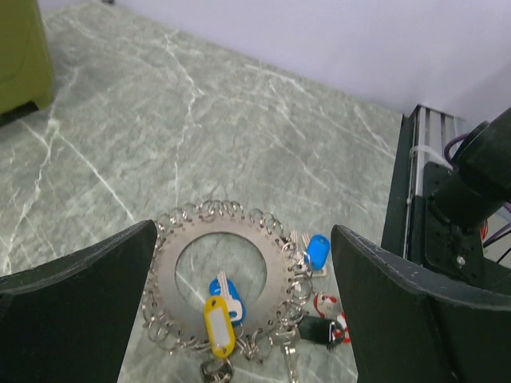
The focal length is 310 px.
From the image, the width of the yellow-tagged key near column 220, row 331 is estimated at two centimetres.
Physically, the yellow-tagged key near column 220, row 331 is about five centimetres in length.
In camera coordinates, the yellow-tagged key near column 220, row 331 has a depth of twenty-five centimetres.
